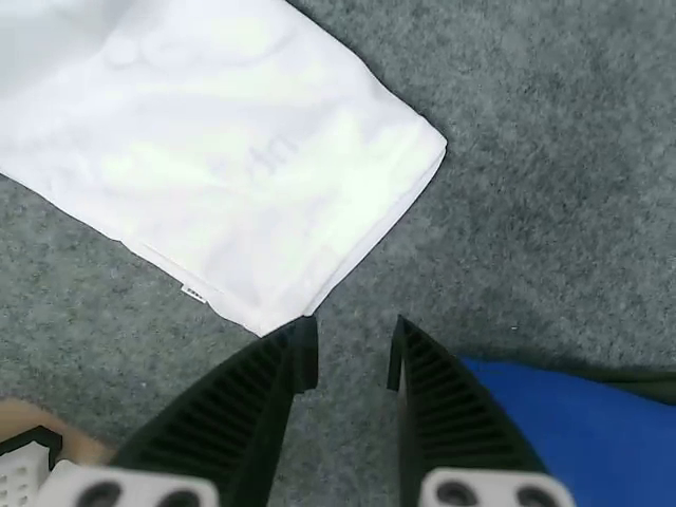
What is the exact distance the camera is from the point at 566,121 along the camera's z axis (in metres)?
0.262

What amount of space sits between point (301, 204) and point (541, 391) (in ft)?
0.554

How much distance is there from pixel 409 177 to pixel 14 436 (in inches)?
10.04

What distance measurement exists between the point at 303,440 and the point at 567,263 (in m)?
0.190

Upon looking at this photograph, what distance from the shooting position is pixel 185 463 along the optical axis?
0.261ft

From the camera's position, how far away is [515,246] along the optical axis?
0.910 feet

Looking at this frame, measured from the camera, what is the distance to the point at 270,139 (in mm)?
241

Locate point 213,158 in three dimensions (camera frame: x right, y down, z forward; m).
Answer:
(-0.067, -0.048, 0.239)

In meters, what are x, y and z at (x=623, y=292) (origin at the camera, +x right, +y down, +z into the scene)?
(0.171, 0.024, 0.297)

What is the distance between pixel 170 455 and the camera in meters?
0.080

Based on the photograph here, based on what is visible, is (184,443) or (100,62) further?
(100,62)

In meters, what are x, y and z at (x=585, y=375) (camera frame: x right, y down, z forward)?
(0.151, 0.078, 0.305)

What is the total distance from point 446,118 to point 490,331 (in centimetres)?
12.8

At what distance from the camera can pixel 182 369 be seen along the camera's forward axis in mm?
260

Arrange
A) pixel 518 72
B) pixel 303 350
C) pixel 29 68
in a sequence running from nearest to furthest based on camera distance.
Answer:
pixel 303 350
pixel 29 68
pixel 518 72

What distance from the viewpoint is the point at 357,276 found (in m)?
0.266

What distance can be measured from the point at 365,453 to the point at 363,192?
16.1cm

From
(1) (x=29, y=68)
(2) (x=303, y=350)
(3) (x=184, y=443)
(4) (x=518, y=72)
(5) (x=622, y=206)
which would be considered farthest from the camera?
(5) (x=622, y=206)

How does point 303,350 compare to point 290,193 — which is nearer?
point 303,350

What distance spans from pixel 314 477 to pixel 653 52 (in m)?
0.313

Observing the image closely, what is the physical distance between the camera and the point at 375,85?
0.242 metres

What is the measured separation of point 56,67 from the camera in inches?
8.57

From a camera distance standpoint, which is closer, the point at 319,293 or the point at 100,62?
the point at 100,62
